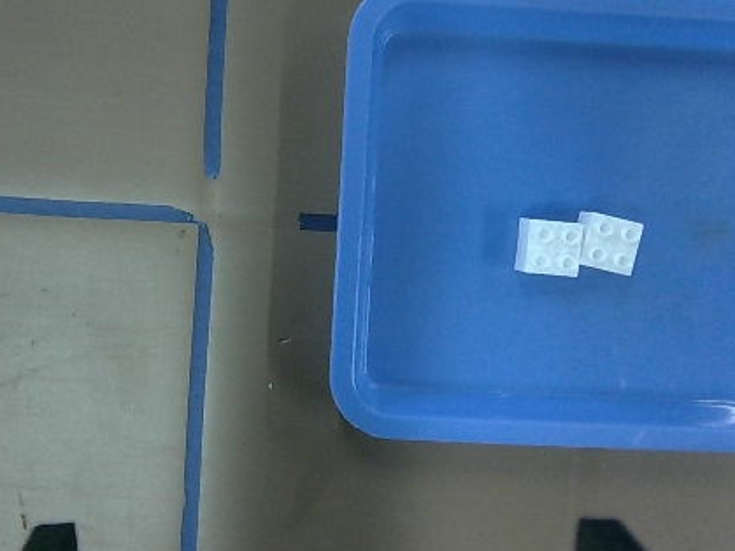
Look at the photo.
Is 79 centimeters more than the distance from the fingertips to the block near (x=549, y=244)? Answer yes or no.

yes

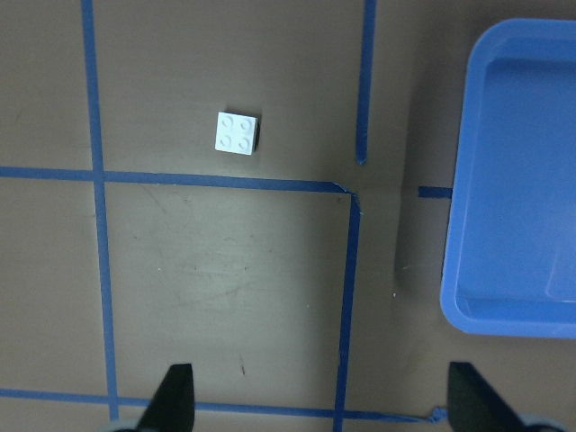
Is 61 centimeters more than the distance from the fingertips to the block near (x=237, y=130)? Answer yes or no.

yes

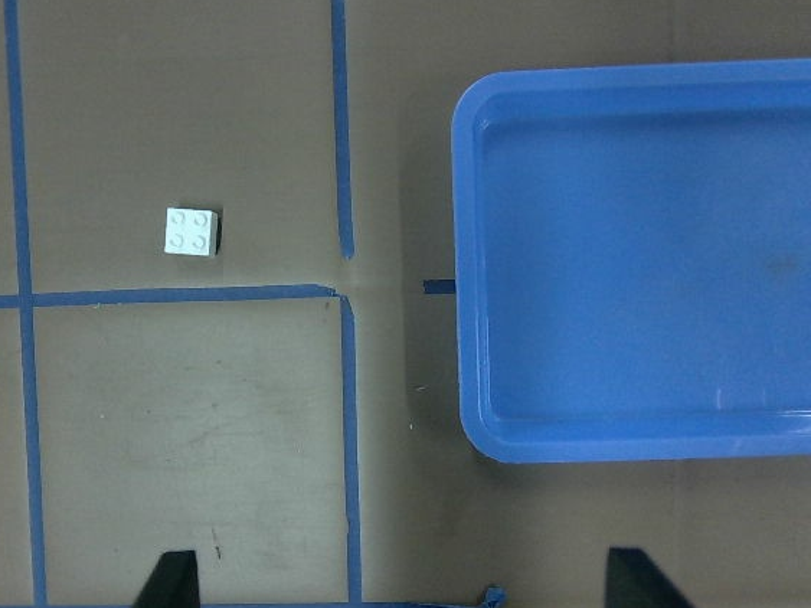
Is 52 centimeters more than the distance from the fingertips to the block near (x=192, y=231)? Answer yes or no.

yes

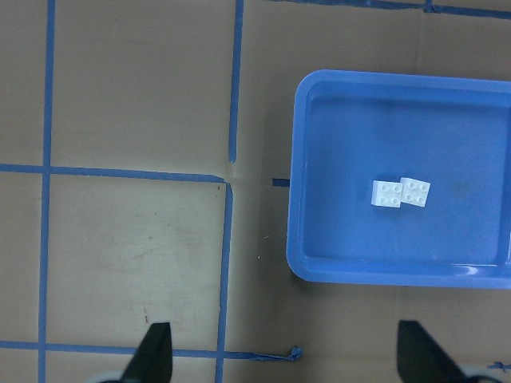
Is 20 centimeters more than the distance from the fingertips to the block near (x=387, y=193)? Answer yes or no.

no

